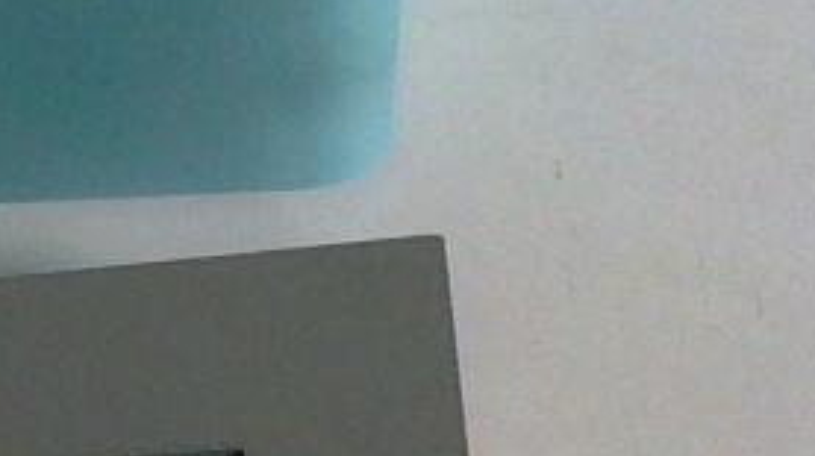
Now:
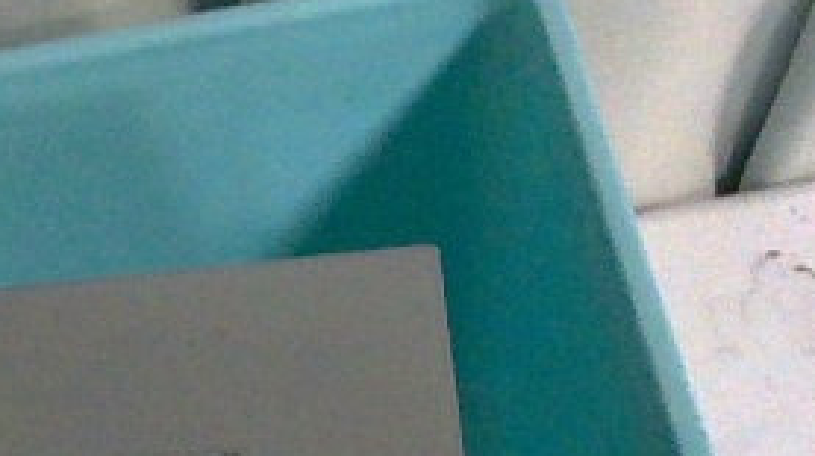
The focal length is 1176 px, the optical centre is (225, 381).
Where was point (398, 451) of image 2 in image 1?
moved
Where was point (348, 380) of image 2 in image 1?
moved
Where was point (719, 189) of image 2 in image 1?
out of view
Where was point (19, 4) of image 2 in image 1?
out of view
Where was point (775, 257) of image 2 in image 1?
out of view
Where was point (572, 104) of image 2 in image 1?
out of view
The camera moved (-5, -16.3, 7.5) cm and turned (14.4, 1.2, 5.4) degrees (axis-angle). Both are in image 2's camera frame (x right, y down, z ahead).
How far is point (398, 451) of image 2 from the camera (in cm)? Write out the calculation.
In image 1: it moved, so can't triangulate
Depth: about 9.7 cm
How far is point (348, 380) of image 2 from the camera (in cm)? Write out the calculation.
In image 1: it moved, so can't triangulate
Depth: about 10.1 cm
